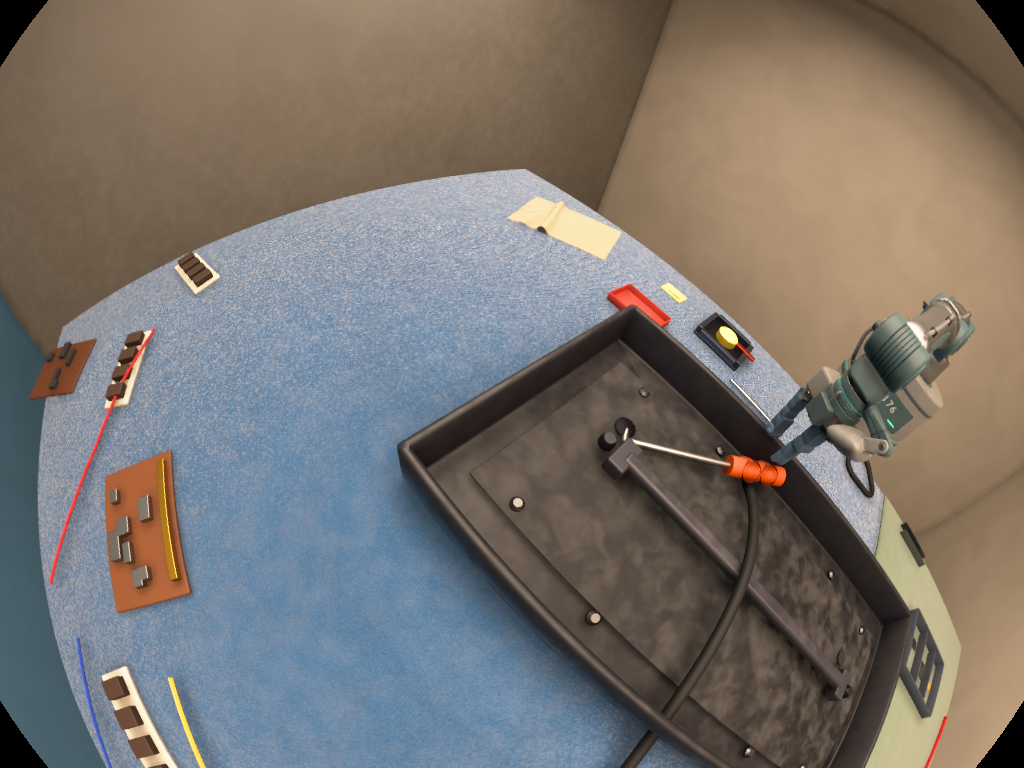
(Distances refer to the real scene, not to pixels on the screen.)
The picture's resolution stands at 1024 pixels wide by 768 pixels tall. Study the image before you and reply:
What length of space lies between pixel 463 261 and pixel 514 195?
42.7 cm

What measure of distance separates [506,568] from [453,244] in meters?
0.690

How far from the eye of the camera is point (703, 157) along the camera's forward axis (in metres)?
1.767

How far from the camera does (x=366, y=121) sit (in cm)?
112.3

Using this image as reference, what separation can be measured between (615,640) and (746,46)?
2.694m

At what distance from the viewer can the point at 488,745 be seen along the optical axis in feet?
0.856

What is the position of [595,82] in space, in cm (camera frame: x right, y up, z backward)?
(49.3, 177.9, -158.2)

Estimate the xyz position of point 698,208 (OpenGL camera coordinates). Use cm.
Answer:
(122.9, 115.6, -198.0)

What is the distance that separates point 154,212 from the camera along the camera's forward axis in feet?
2.474

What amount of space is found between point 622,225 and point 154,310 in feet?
9.172

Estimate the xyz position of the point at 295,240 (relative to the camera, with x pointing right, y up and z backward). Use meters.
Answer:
(-0.510, 0.338, -0.704)

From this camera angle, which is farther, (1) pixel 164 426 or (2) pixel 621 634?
(1) pixel 164 426

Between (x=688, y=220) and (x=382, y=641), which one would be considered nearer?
(x=382, y=641)

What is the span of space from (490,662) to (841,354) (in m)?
2.440

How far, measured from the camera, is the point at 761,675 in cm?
31.5

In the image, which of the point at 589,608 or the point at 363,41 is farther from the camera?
the point at 363,41

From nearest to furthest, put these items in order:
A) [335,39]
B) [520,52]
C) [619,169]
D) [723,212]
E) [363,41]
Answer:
[335,39]
[363,41]
[520,52]
[723,212]
[619,169]

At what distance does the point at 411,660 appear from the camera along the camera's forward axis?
0.312 meters

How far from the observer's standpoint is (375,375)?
531mm

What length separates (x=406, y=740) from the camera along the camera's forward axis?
0.248 m

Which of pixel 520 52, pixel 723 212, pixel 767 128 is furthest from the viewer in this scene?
pixel 723 212

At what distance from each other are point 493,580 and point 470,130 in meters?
1.828

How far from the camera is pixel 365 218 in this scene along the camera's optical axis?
0.797m
